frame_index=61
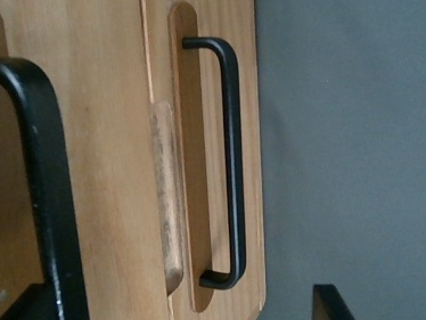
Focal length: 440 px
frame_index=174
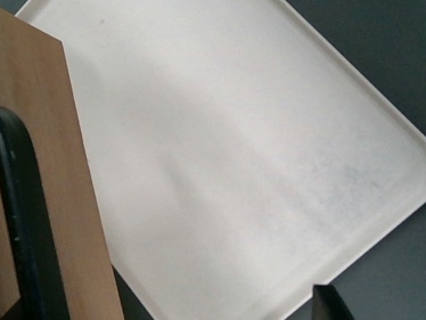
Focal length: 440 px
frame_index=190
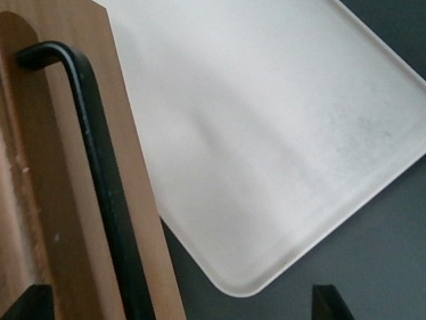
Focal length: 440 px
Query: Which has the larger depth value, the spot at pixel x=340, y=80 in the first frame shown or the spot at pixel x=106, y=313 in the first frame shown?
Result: The spot at pixel x=340, y=80 in the first frame shown.
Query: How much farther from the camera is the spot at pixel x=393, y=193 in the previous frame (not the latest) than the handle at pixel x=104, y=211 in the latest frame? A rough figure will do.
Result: 7 inches.
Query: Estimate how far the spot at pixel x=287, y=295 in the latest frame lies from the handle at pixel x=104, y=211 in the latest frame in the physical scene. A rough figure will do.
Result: 12 inches.
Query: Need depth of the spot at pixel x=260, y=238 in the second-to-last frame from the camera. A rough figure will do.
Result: 15 inches.
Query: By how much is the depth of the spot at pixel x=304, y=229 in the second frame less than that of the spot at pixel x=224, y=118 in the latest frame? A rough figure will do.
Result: 3 inches.
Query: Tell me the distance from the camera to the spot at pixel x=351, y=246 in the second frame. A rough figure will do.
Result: 14 inches.
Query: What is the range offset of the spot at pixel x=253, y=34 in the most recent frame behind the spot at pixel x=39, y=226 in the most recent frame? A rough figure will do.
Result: 10 inches.
